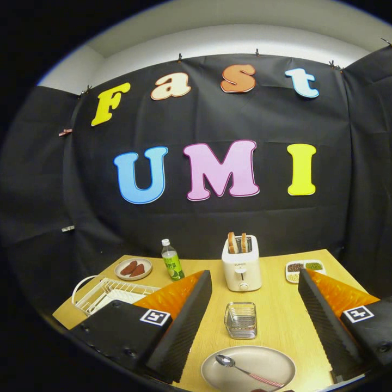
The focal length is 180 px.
Q1. Say whether the bench at (x=284, y=321) sits closer to the lens than the spot at (x=215, y=84) does. Reply YES or NO.
A1. YES.

Q2. How much farther from the viewer is the spot at (x=187, y=205) than the spot at (x=223, y=280)?
A2. The depth of the spot at (x=187, y=205) exceeds that of the spot at (x=223, y=280) by 24.9 cm.

Q3. Need to know if the spot at (x=136, y=186) is further from the camera than the toaster at (x=241, y=263). Reply YES or NO.
A3. YES.

Q4. Report the depth difference of the spot at (x=152, y=167) with respect to the spot at (x=285, y=150).
A4. Relative to the spot at (x=285, y=150), the spot at (x=152, y=167) is further back by 11.8 cm.

Q5. How far away from the viewer does the spot at (x=289, y=136) sit?
A5. The camera depth at the spot at (x=289, y=136) is 75.6 cm.

Q6. Checking: how far is the toaster at (x=241, y=263) from the bench at (x=284, y=321)?
A6. The distance of the toaster at (x=241, y=263) from the bench at (x=284, y=321) is about 24.8 cm.

Q7. What distance is there between the spot at (x=152, y=167) and the spot at (x=289, y=136)?
A7. Between the spot at (x=152, y=167) and the spot at (x=289, y=136), the distance is 71.2 cm.

